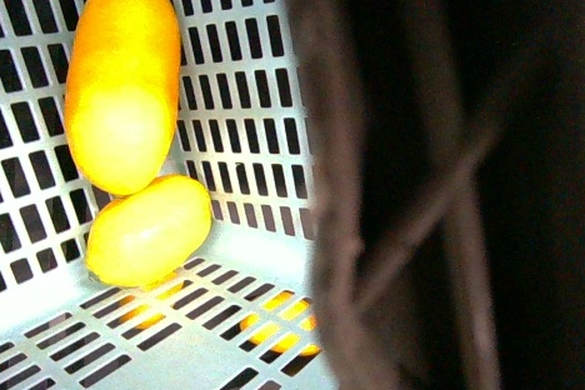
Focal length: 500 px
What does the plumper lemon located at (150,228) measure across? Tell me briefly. I'd estimate 5.4 cm.
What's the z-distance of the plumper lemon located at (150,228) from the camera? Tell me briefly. Roughly 28.8 cm.
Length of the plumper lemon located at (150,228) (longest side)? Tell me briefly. That's around 8.1 cm.
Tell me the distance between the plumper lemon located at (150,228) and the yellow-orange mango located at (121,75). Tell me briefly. Roughly 8.7 cm.
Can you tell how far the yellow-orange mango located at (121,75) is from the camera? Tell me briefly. I'd say 25.1 cm.
